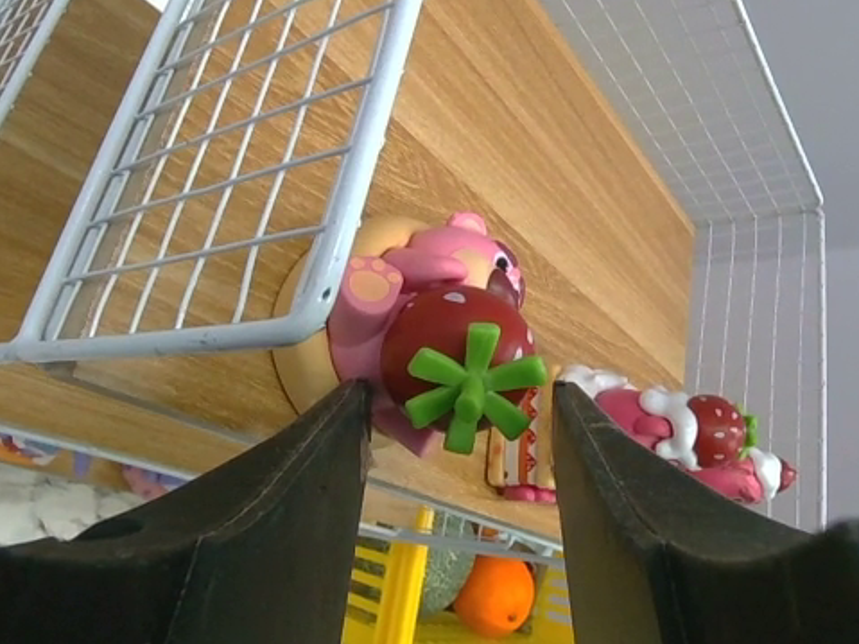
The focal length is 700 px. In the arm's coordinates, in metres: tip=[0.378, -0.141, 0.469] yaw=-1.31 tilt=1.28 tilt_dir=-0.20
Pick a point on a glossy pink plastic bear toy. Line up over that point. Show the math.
Glossy pink plastic bear toy: pixel (431, 291)
Where the gripper would land: (27, 406)
Offset right in the picture ≈ -0.012 m (measured in the arm's xy plane; from this camera angle, the point appears right of the landing spot)
Offset up in the picture ≈ 0.021 m
Picture right, in the arm's axes = (cos(yaw), sin(yaw)) = (cos(-1.31), sin(-1.31)) = (0.258, -0.966)
Picture up, in the arm's axes = (-sin(yaw), cos(yaw)) = (0.966, 0.258)
Move = offset right * picture right + offset up * picture up = -0.012 * (0.258, -0.966) + 0.021 * (0.966, 0.258) = (0.017, 0.017) m
Target = tip + move = (0.378, -0.141) + (0.017, 0.017) = (0.395, -0.124) m
Distance to move = sqrt(0.017^2 + 0.017^2) = 0.024 m
Lined up to begin with (within 0.02 m)? 0.024 >= 0.02, so no
